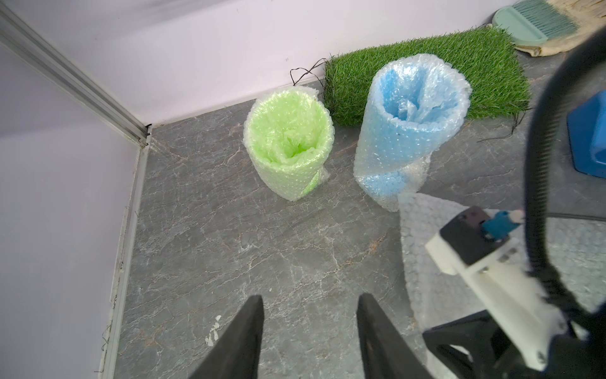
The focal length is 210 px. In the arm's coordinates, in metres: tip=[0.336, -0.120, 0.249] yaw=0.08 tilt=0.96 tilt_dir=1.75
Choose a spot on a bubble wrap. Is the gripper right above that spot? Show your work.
Bubble wrap: pixel (289, 129)
Going straight down, the gripper lands at: (328, 307)
Gap right in the picture ≈ -0.031 m
Gap up in the picture ≈ 0.171 m
Picture right, in the arm's axes = (cos(yaw), sin(yaw)) = (cos(0.08), sin(0.08)) = (0.997, 0.080)
Picture up, in the arm's axes = (-sin(yaw), cos(yaw)) = (-0.080, 0.997)
Move = gap right * picture right + gap up * picture up = -0.031 * (0.997, 0.080) + 0.171 * (-0.080, 0.997) = (-0.045, 0.168) m
Target = tip + move = (0.336, -0.120) + (-0.045, 0.168) = (0.291, 0.048) m
Length of the move = sqrt((-0.045)^2 + 0.168^2) = 0.174 m
Lined up (within 0.02 m)? 0.174 >= 0.02, so no
